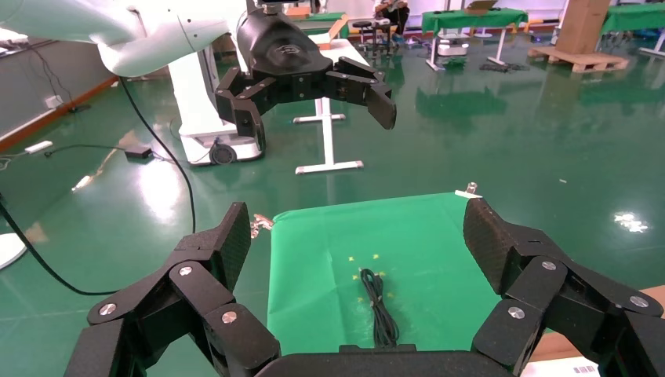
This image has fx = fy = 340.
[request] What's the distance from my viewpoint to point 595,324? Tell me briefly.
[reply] Somewhere near 3.6 inches.
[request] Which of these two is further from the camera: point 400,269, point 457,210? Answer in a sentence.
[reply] Point 457,210, it's more distant.
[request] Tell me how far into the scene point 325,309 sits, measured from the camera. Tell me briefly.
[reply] Estimated at 27.0 inches.
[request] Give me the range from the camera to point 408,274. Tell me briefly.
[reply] About 29.7 inches.
